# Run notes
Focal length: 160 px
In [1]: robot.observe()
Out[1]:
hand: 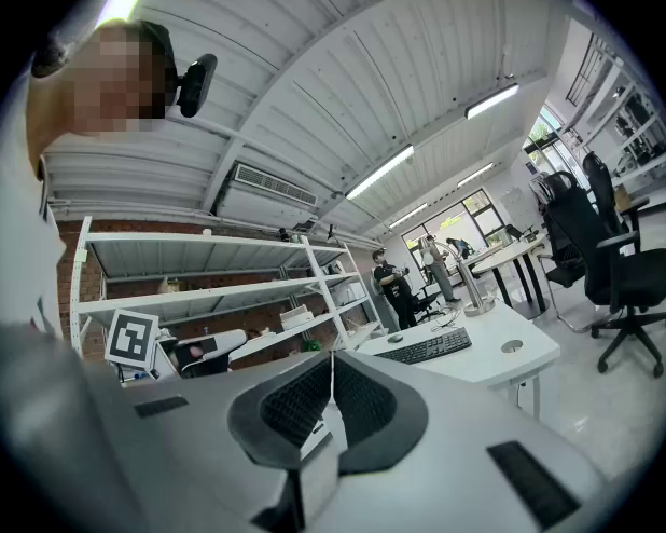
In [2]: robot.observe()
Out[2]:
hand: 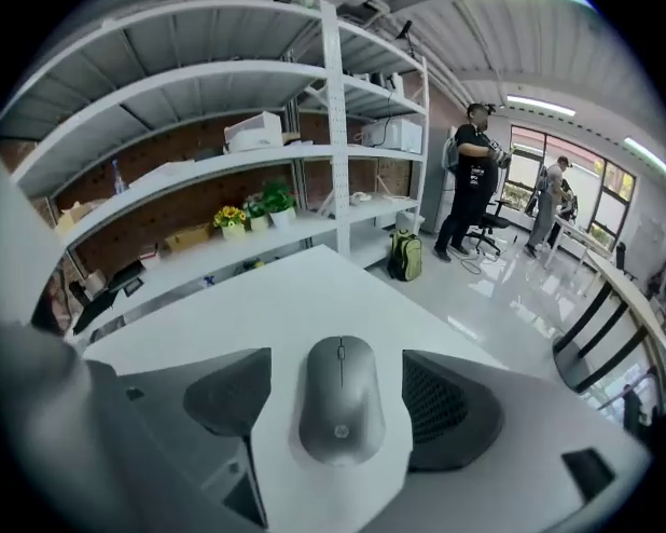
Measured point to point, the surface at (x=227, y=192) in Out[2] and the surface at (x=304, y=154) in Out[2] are 75 centimeters apart.
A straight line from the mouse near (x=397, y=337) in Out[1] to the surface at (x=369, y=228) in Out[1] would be 400 centimeters long.
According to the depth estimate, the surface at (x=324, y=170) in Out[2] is 140 centimeters from the camera.
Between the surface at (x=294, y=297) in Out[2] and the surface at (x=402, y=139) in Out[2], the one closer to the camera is the surface at (x=294, y=297) in Out[2].
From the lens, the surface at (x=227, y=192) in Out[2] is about 104 centimeters away.
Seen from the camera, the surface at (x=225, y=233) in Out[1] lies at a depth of 186 centimeters.
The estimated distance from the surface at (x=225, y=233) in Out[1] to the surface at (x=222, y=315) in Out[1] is 105 centimeters.
